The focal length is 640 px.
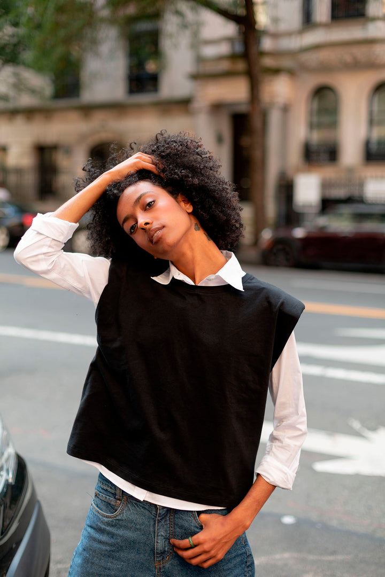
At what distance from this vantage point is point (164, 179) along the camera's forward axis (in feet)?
6.13

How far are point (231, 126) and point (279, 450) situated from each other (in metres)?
22.0

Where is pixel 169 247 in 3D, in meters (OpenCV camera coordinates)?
(-0.07, -0.12, 1.78)

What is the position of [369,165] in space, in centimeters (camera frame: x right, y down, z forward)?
(585, -407, 2103)

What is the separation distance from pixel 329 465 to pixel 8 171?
2525 centimetres

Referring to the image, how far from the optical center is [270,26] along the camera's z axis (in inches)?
839

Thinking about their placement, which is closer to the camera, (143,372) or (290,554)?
(143,372)

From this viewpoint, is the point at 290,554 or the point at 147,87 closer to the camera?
the point at 290,554

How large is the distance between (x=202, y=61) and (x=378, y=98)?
20.0ft

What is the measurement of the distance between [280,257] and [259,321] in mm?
13944

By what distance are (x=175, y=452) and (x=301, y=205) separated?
1904 centimetres

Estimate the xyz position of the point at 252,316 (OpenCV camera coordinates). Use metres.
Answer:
(0.16, 0.07, 1.68)

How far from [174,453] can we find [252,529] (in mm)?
2038

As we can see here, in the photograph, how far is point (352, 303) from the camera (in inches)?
411

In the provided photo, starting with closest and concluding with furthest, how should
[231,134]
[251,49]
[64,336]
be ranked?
1. [64,336]
2. [251,49]
3. [231,134]

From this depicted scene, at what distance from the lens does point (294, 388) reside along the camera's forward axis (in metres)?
1.76

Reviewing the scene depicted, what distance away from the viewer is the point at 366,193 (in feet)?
63.8

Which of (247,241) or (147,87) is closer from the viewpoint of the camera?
(247,241)

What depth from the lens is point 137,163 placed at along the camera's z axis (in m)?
1.87

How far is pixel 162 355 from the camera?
5.53 feet

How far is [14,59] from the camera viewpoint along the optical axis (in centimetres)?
1239

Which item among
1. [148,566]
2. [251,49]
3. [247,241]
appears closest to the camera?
[148,566]

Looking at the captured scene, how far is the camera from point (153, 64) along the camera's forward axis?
79.8 ft
